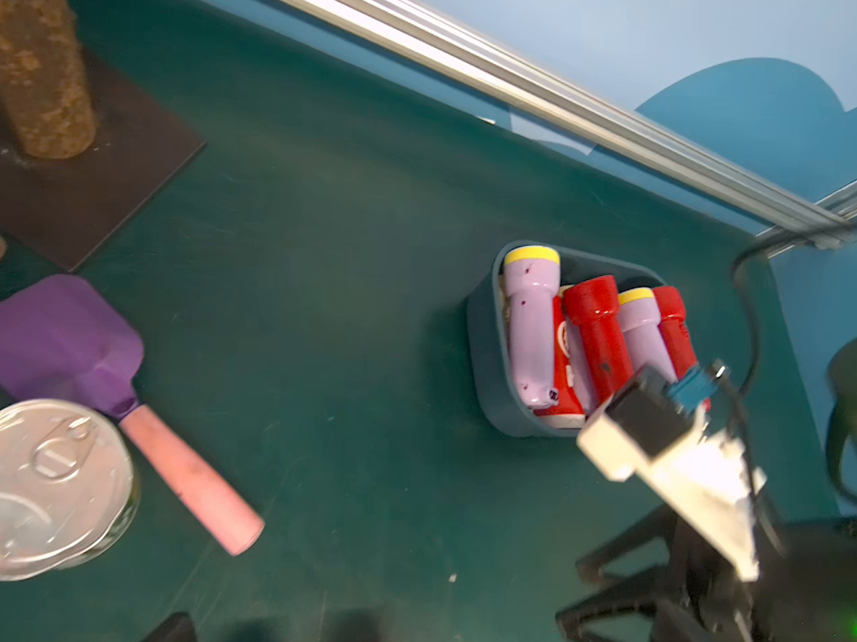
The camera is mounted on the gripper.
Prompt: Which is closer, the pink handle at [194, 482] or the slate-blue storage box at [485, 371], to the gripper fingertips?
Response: the pink handle

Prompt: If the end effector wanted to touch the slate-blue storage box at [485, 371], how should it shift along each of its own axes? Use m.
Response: right by 0.050 m, down by 0.092 m and forward by 0.260 m

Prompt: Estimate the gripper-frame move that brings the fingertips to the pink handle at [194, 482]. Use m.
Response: left by 0.136 m, down by 0.098 m and forward by 0.145 m

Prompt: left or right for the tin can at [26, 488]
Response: left

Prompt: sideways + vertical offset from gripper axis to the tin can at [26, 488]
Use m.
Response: left by 0.185 m and down by 0.059 m

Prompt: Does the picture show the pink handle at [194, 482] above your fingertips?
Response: yes

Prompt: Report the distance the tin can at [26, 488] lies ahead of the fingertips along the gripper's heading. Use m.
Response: 0.098 m

